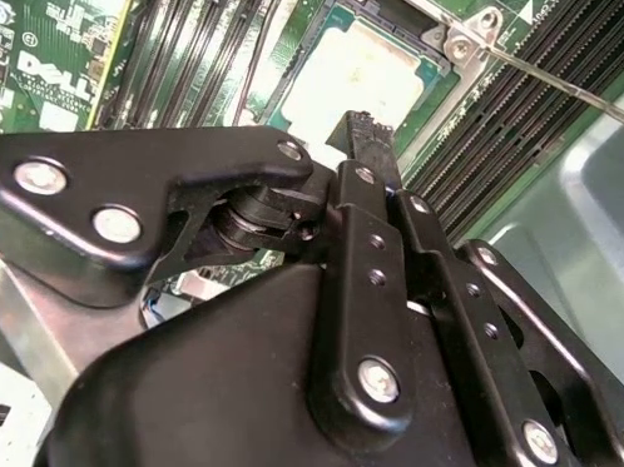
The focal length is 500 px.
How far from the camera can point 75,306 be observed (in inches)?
2.89

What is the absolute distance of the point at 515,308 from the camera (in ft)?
0.380

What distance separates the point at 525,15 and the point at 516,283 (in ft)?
0.342

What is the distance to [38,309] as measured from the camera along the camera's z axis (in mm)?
70

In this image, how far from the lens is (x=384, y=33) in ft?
0.563

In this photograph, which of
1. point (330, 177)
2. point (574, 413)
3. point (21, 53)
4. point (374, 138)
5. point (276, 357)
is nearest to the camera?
point (276, 357)

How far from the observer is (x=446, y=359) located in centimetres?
9.0

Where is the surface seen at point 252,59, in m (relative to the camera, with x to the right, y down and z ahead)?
(-0.022, -0.064, 0.182)

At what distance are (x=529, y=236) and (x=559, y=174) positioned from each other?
0.029 m

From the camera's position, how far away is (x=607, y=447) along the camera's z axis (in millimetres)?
87

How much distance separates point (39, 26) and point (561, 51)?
0.619 feet

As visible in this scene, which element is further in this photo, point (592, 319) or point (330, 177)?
point (592, 319)

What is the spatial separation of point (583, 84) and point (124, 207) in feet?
0.588

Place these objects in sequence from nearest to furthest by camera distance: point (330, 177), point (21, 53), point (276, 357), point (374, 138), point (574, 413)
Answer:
point (276, 357), point (574, 413), point (330, 177), point (374, 138), point (21, 53)

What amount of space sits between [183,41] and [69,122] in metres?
0.062

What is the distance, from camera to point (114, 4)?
17.3 centimetres

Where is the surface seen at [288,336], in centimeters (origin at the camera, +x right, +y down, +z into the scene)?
(-0.4, 1.6, 7.7)

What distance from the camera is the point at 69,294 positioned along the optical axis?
73 millimetres

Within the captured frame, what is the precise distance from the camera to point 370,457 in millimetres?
65

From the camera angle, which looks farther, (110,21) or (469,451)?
(110,21)

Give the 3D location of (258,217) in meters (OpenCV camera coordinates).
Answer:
(-0.012, -0.004, 0.117)

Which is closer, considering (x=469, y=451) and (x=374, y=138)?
(x=469, y=451)

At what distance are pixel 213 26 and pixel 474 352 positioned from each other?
5.69 inches
